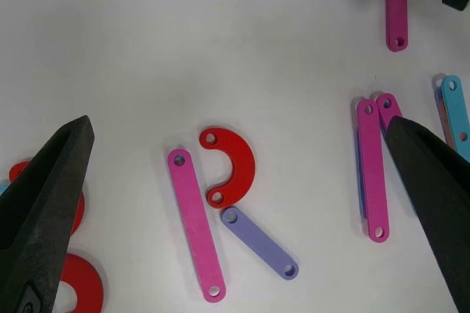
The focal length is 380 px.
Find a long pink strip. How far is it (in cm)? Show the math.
Location: (369, 128)
Endpoints: (366, 99), (378, 242)
Apparent span = √((378 - 366)² + (242 - 99)²) = 144 px
Real span ≈ 13.0 cm
Distance from the camera = focal length · real span / apparent span = 380 · 13.0 / 144 = 34.3 cm
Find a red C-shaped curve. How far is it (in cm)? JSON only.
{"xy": [220, 139], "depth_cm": 32.3}
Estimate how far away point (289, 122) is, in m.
0.339
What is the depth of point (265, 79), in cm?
33.6
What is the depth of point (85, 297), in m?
0.300
